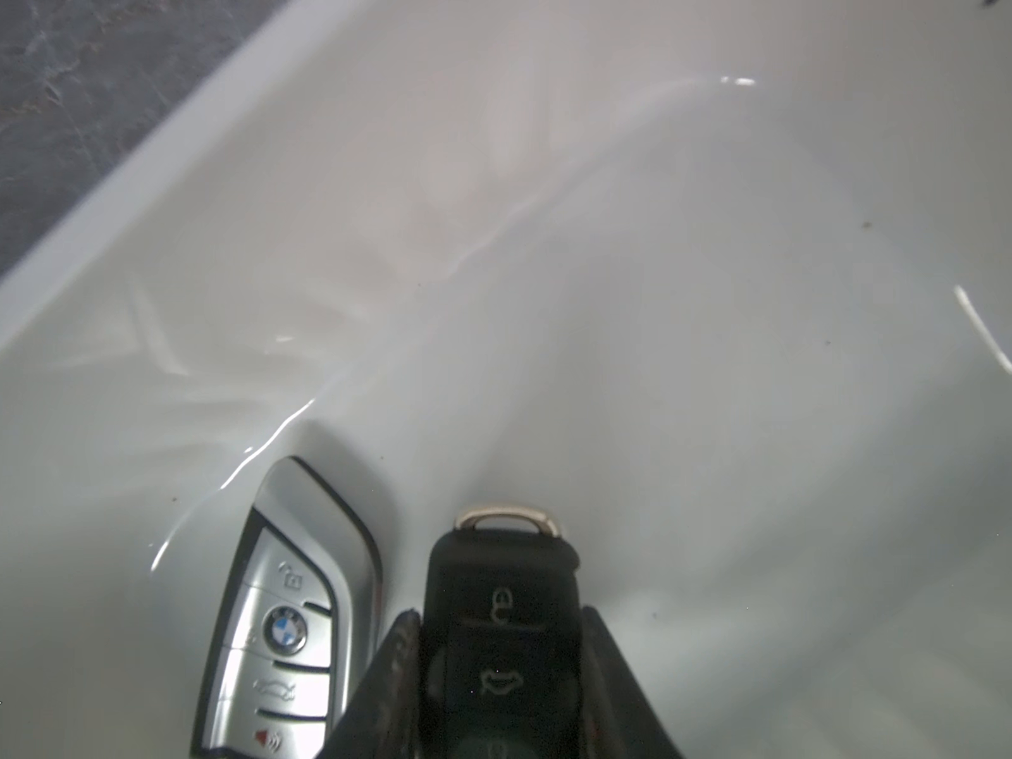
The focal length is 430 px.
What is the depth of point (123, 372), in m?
0.12
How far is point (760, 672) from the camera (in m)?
0.11
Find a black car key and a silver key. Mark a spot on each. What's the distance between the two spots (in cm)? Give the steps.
Black car key: pixel (492, 565), depth ≈ 8.6 cm
Silver key: pixel (289, 611), depth ≈ 10.4 cm
Gap in the image plane ≈ 5.3 cm
Depth gap = 10.4 − 8.6 = 1.8 cm
Total distance = √(gap in the image plane² + depth gap²) = √(5.3² + 1.8²) = 5.6 cm
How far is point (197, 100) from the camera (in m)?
0.12
